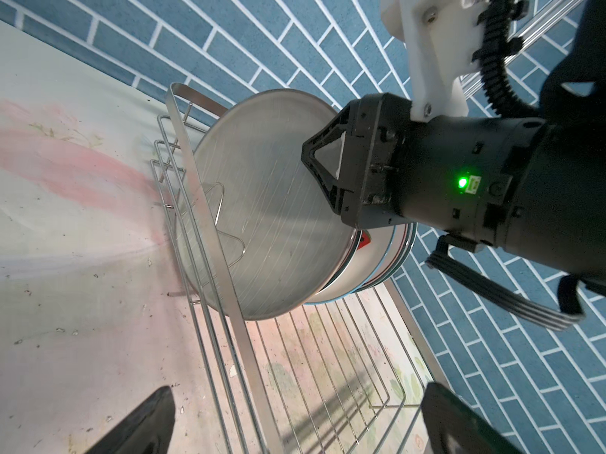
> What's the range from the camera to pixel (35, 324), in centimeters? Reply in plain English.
Measured from the camera, pixel (35, 324) is 17.1 centimeters away.
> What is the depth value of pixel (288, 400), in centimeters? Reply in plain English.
The range from the camera to pixel (288, 400) is 28.1 centimeters.
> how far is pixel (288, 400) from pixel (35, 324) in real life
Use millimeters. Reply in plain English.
As the crow flies, pixel (35, 324) to pixel (288, 400) is 240 millimeters.
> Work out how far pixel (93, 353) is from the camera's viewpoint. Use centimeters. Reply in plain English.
The depth of pixel (93, 353) is 18.4 centimeters.
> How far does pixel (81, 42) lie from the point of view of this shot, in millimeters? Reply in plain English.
The distance between the lens and pixel (81, 42) is 354 millimeters.
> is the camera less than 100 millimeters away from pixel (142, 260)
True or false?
False
